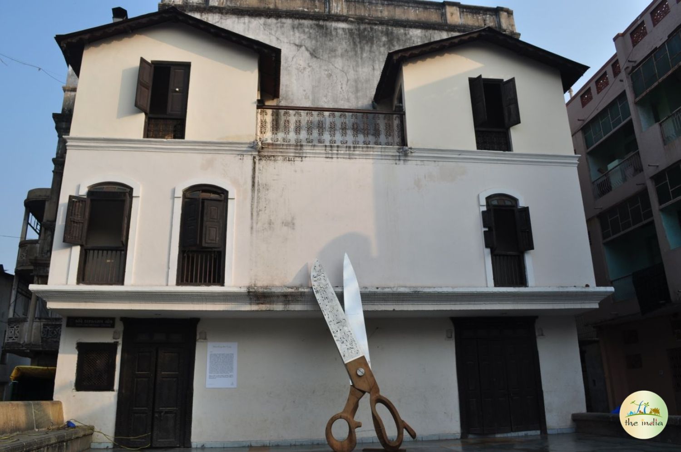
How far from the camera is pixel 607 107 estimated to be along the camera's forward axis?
18.5 metres

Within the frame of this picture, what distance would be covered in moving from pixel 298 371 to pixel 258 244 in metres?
2.69

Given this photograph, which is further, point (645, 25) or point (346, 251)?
point (645, 25)

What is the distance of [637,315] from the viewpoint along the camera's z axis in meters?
16.2

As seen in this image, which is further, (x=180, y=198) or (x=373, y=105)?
(x=373, y=105)

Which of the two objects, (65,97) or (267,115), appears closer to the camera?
(267,115)

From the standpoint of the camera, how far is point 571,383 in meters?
11.6

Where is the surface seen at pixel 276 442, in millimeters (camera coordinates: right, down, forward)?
(-1256, 4237, 10531)

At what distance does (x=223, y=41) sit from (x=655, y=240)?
47.7 ft

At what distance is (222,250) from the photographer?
10.8 metres

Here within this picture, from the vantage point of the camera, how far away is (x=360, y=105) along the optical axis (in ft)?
48.6

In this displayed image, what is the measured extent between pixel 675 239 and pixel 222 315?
40.4ft

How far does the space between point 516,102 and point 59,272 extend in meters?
10.2

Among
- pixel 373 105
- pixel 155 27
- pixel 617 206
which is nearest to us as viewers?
pixel 155 27

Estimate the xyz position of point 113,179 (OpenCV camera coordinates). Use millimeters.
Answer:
(-4566, -935, 10828)

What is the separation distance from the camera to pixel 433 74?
1251 cm

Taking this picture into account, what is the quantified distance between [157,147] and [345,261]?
4548 mm

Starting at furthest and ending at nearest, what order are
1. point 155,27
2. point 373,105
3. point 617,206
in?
point 617,206 → point 373,105 → point 155,27

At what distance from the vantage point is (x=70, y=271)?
10266mm

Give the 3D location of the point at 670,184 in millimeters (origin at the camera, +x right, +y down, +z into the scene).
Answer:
(9070, -1153, 14797)

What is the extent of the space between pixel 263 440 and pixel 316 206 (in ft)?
15.7

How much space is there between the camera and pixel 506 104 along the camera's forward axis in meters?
12.4

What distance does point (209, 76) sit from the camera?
38.9 ft
